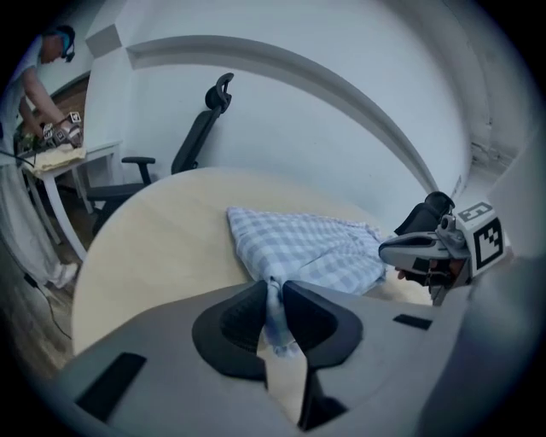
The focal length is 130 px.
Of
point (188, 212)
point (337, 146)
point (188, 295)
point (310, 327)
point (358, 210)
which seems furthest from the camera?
point (337, 146)

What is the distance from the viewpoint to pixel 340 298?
2.70 inches

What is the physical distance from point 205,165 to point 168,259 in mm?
929

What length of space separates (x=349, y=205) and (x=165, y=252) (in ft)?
2.48

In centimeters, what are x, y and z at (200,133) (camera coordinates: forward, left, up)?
(41.0, 28.4, 32.7)

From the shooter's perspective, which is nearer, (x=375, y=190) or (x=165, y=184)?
(x=165, y=184)

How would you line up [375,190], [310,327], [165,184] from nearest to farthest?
[310,327] < [165,184] < [375,190]

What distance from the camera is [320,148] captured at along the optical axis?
89.1 centimetres

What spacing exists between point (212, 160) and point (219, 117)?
29.9 cm

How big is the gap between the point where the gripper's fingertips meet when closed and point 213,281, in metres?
0.08

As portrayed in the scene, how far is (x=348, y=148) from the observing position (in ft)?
2.99

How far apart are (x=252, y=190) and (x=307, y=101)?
0.86 meters

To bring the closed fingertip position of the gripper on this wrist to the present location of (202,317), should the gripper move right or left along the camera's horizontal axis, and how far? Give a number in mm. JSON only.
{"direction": "left", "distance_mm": 43}

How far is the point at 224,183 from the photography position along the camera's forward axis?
349mm

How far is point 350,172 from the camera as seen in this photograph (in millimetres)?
1027

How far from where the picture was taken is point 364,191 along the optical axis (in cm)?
114.9

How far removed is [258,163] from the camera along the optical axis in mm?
899

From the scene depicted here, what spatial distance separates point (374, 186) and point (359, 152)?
17.49 inches

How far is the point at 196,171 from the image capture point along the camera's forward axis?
1.239 ft

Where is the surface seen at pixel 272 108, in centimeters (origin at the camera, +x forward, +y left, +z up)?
(71.2, 1.1, 72.7)

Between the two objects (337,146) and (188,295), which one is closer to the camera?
(188,295)

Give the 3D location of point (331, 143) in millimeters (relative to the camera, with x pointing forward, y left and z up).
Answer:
(881, -446, 577)

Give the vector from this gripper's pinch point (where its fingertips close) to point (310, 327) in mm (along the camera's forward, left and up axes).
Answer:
(-44, -15, -16)

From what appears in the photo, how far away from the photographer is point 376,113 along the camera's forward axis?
0.72m

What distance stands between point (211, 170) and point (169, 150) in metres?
0.69

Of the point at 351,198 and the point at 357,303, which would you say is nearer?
the point at 357,303

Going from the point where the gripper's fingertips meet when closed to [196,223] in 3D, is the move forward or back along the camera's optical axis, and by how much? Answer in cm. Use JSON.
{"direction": "forward", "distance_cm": 7.3}
